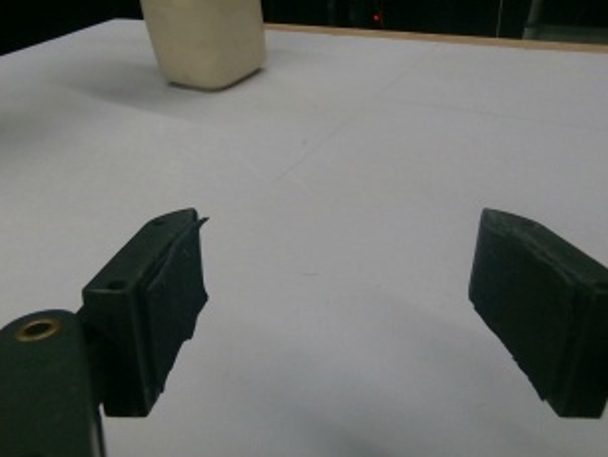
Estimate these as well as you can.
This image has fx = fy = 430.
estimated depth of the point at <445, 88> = 13.0 in
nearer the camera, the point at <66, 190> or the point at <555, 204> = the point at <555, 204>
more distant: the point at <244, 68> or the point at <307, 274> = the point at <244, 68>
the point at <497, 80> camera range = 13.1 in
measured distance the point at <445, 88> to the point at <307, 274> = 8.6 in
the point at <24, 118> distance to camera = 14.2 in
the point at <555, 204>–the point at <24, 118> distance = 15.6 in
